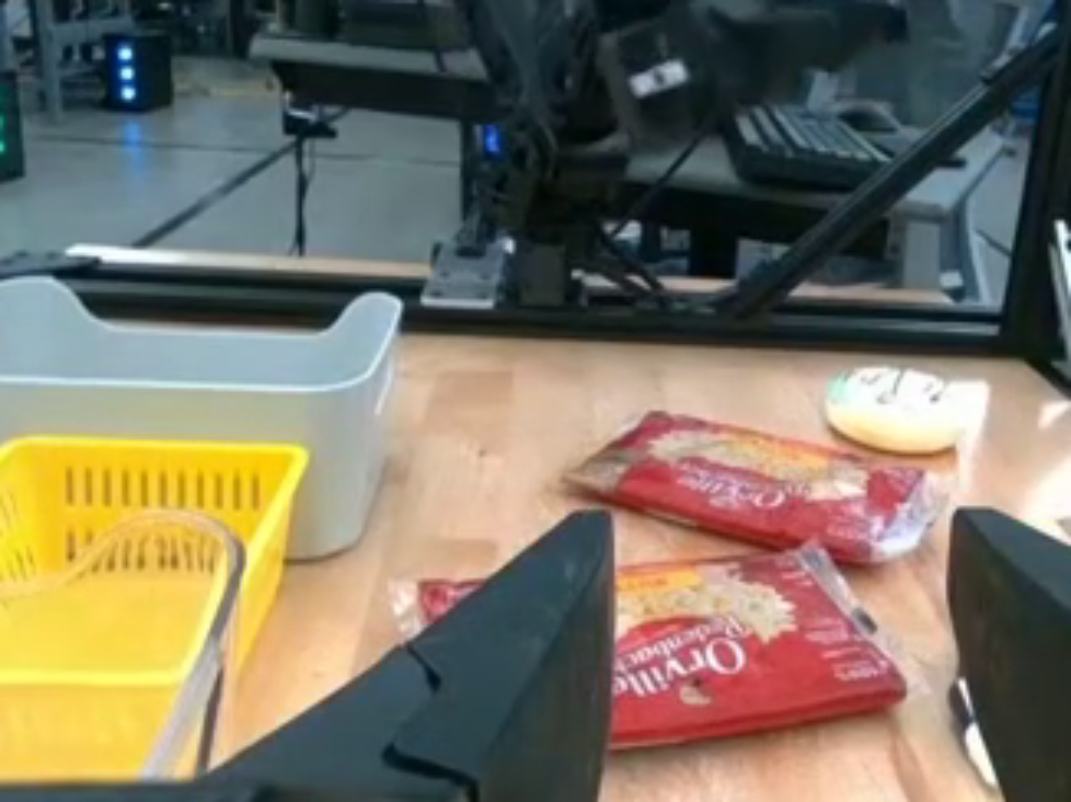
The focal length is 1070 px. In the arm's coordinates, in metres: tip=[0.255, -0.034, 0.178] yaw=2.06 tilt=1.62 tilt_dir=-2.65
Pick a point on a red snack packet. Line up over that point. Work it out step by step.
Red snack packet: at (770, 491)
Where the gripper would land: below the image
Error right in the image ≈ 0.046 m
Error up in the image ≈ 0.371 m
Image right, in the arm's axes = (cos(yaw), sin(yaw)) = (cos(2.06), sin(2.06)) = (-0.470, 0.883)
Image up, in the arm's axes = (-sin(yaw), cos(yaw)) = (-0.883, -0.470)
Move = error right · image right + error up · image up = 0.046 · (-0.470, 0.883) + 0.371 · (-0.883, -0.470) = (-0.349, -0.134) m
Target = tip + move = (0.255, -0.034) + (-0.349, -0.134) = (-0.094, -0.168) m
Length of the move = √((-0.349)² + (-0.134)²) = 0.374 m
Lined up already (within 0.02 m)? 0.374 ≥ 0.02, so no
